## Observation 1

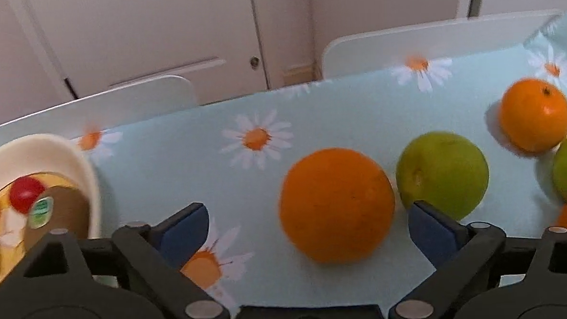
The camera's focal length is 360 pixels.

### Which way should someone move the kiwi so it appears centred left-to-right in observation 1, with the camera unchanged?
right

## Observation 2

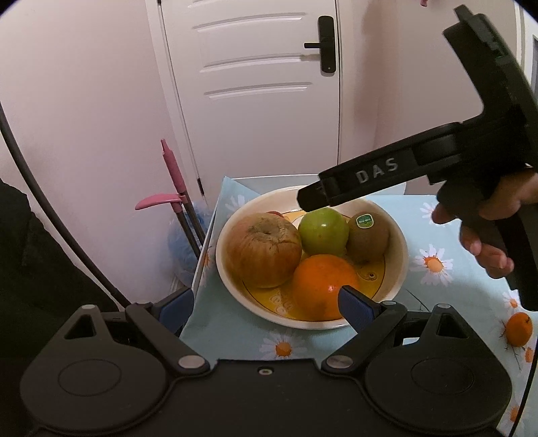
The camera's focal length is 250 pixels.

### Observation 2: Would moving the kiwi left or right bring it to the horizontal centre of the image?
left

